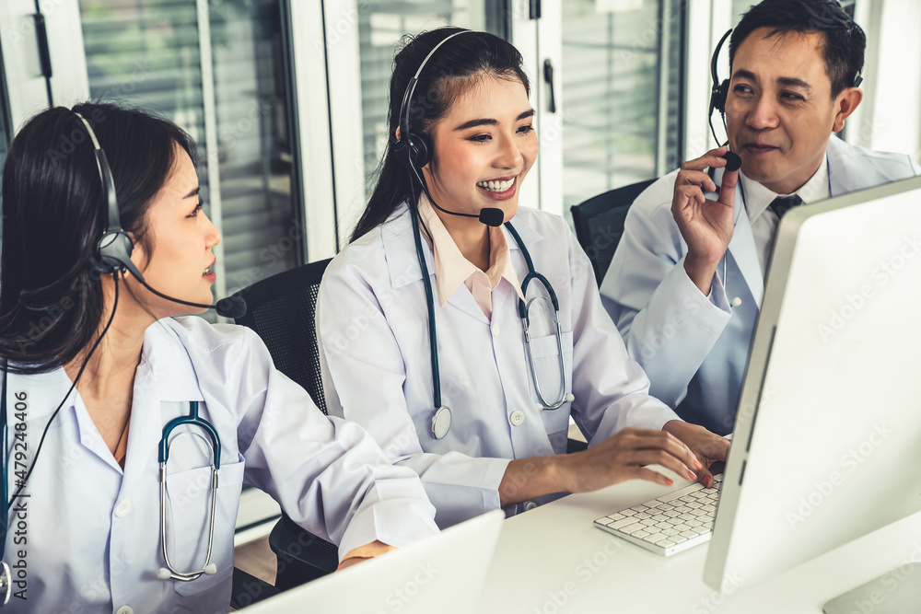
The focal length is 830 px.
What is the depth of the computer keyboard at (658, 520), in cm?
112.0
